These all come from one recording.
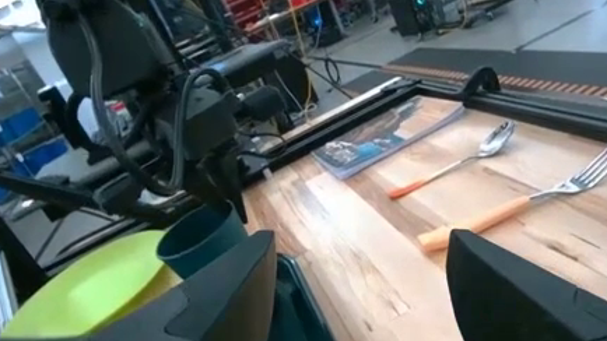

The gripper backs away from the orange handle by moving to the left.
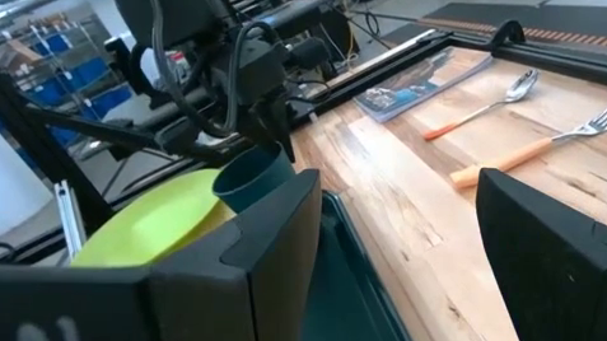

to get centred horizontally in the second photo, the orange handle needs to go left.
